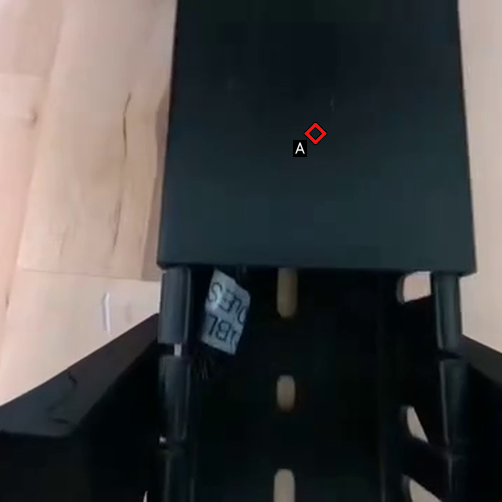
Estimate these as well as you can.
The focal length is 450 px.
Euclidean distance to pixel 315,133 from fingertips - 5.0 cm
